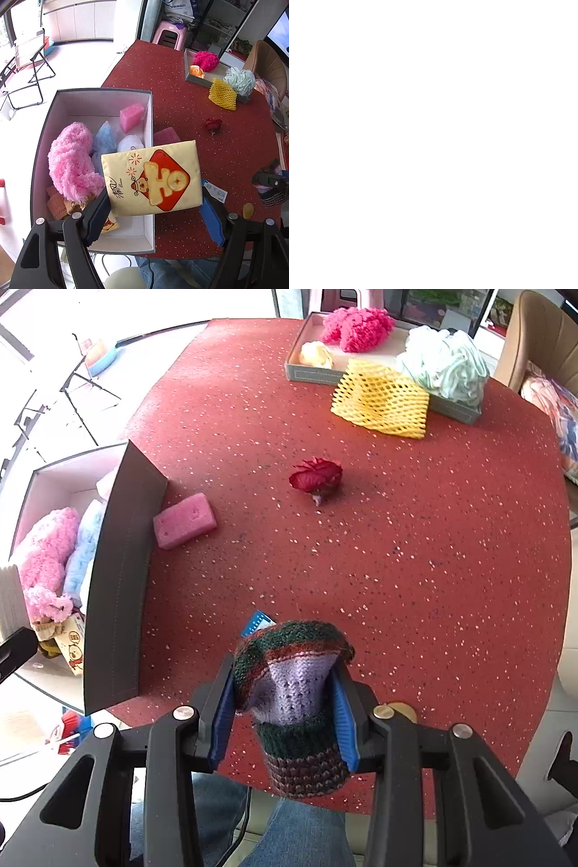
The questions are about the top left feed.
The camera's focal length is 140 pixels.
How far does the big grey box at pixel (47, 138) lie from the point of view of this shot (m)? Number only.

0.203

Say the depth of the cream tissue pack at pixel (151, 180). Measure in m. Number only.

0.091

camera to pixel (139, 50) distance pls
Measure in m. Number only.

0.450

